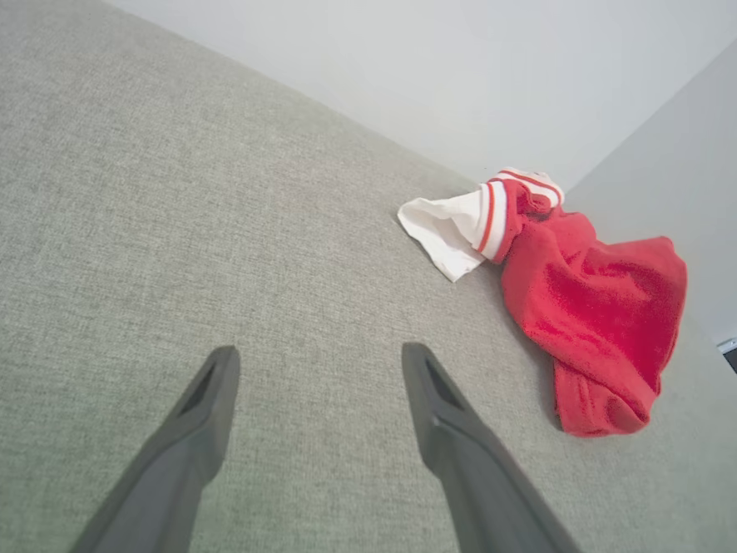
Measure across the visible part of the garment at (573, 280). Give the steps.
Real span ≈ 16.9 cm
Endpoints: (493, 179), (660, 389)
Span in pixels = √((660 − 493)² + (389 − 179)²) = 268 px
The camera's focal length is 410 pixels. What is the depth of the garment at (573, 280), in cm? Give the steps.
Depth = focal length × real span / span in pixels = 410 × 16.9 / 268 = 25.9 cm
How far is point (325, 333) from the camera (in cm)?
20.4
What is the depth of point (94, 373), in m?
0.15
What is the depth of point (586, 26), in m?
0.53
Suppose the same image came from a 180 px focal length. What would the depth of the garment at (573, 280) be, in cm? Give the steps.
Depth = focal length × real span / span in pixels = 180 × 16.9 / 268 = 11.4 cm
